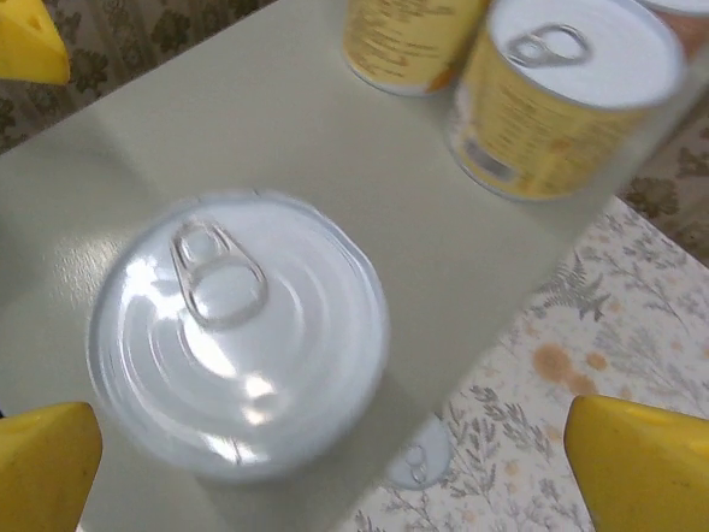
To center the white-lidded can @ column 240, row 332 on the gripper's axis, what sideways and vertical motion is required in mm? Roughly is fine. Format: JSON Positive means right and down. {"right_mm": -23, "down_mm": -1}
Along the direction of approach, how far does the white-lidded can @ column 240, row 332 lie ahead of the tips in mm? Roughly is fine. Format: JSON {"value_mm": 29}
